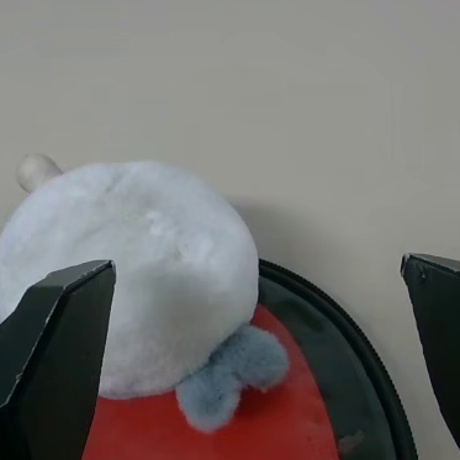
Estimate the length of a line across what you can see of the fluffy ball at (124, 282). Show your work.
Physical span ≈ 6.8 cm
Opposite edges: (123, 397), (126, 163)
Span in pixels = √((126 - 123)² + (397 - 163)²) = 234 px
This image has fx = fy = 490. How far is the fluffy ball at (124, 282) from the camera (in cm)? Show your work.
Depth = focal length · physical span / span in pixels = 490 · 6.8 / 234 = 14.2 cm
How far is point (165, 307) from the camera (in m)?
0.13
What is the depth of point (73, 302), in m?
0.08
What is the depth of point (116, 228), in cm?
13.6
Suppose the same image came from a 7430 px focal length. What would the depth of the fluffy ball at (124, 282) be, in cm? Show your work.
Depth = focal length · physical span / span in pixels = 7430 · 6.8 / 234 = 215.9 cm
